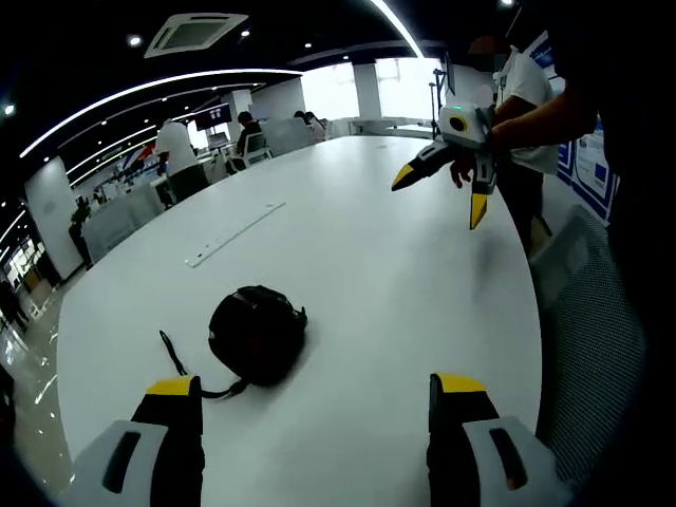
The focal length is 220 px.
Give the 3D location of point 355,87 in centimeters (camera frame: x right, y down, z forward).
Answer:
(73.1, -461.6, 429.7)

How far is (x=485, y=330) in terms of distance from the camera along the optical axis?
210 millimetres

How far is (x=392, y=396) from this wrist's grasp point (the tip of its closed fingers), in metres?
0.104

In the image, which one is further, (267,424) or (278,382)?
(278,382)

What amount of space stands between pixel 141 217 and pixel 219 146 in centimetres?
418.8

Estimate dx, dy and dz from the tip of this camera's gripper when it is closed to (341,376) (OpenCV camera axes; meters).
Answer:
(0.011, 0.048, 0.087)

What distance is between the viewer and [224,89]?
14.534 feet

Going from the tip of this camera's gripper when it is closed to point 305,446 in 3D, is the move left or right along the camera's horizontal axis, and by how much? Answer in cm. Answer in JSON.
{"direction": "left", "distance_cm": 2.2}

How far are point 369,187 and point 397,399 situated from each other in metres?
0.544

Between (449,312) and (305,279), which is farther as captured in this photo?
(305,279)

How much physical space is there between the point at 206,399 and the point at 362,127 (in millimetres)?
5818

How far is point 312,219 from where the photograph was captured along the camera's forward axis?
47.2cm

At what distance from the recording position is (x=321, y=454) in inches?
5.62

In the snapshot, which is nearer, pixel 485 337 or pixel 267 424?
pixel 267 424

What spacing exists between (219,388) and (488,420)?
0.279 metres

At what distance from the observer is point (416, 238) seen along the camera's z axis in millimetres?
371

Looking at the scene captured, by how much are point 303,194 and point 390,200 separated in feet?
0.792

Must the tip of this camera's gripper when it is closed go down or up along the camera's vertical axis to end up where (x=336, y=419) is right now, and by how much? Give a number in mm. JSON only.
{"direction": "down", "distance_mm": 78}

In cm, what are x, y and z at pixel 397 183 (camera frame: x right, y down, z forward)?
(11.0, -13.2, 31.9)

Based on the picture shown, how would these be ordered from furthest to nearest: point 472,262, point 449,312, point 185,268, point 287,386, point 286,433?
1. point 185,268
2. point 472,262
3. point 449,312
4. point 287,386
5. point 286,433

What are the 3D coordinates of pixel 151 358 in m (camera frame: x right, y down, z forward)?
(-0.250, 0.129, 0.227)

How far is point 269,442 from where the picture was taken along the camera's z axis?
15.4cm

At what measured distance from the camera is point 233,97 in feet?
15.556

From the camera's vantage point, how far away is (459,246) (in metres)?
0.338

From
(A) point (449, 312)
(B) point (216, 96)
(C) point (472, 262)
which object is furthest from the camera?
(B) point (216, 96)

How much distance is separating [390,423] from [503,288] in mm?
245

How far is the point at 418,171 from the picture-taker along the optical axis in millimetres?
301
